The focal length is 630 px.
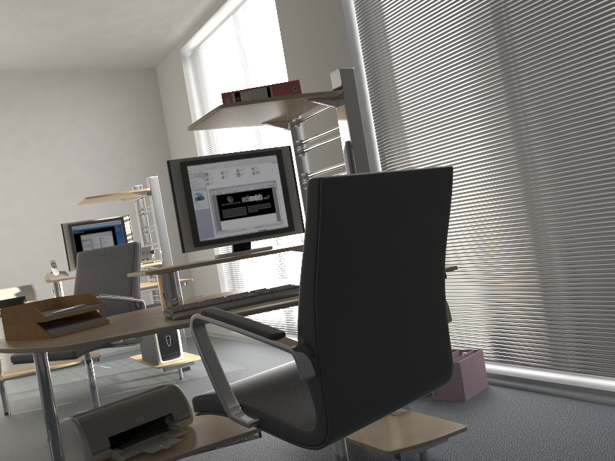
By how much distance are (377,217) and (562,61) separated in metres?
1.74

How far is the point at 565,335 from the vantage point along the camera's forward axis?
2.89 meters

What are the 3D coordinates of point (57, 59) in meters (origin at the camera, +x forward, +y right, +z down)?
(6.17, -2.44, -1.67)

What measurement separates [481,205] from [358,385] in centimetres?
203

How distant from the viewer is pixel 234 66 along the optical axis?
218 inches

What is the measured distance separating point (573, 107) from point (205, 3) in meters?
3.64

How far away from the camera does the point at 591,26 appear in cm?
257

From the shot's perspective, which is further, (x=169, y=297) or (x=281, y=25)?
(x=281, y=25)

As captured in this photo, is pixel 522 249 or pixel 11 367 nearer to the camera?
pixel 522 249

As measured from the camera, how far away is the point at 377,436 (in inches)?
91.8

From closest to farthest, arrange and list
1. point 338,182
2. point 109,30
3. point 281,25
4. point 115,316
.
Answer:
1. point 338,182
2. point 115,316
3. point 281,25
4. point 109,30

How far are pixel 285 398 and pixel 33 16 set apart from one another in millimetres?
4603

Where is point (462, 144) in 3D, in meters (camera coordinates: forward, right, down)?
(3.30, 0.81, -0.45)

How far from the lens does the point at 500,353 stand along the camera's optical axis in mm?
3263

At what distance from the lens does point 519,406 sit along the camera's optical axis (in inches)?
110

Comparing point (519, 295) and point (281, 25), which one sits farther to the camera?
point (281, 25)

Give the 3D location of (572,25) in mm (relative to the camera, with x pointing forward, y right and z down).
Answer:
(2658, 1116, -866)

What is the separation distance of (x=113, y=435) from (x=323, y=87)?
2.72 m

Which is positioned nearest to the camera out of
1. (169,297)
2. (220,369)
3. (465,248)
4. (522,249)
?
(220,369)

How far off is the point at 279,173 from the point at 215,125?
0.38 metres

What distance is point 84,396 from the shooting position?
15.3ft

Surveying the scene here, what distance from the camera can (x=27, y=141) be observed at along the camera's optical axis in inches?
248

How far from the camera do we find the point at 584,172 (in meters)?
2.69
